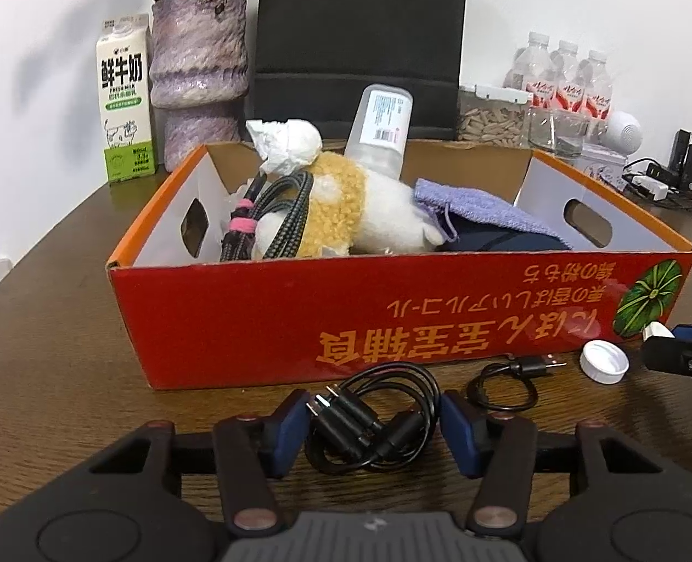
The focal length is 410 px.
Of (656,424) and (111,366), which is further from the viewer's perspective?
(111,366)

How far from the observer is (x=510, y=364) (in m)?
0.20

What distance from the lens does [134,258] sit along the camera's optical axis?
0.17 m

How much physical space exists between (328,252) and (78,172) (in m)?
0.60

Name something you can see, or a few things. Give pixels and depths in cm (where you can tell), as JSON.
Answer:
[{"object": "plush toy", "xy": [358, 204], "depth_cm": 25.6}, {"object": "red cardboard box", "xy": [281, 331], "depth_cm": 17.4}, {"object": "white bottle cap", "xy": [605, 361], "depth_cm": 19.6}, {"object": "short black USB cable", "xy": [512, 381]}]

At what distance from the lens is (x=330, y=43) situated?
0.44 metres

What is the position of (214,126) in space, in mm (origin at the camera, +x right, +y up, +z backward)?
(-172, 199, -484)

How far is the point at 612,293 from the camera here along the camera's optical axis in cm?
19.1

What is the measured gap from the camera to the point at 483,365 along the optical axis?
0.21 m

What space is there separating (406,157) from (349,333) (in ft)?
0.79

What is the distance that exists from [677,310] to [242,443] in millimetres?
343

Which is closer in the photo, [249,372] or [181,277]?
[181,277]

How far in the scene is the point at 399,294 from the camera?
0.559 feet

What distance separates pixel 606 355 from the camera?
0.652 ft

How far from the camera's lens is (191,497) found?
0.14 m

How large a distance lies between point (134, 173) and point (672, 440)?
24.90 inches

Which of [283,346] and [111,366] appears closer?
[283,346]

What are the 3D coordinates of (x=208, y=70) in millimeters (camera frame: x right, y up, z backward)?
(-169, 254, -431)
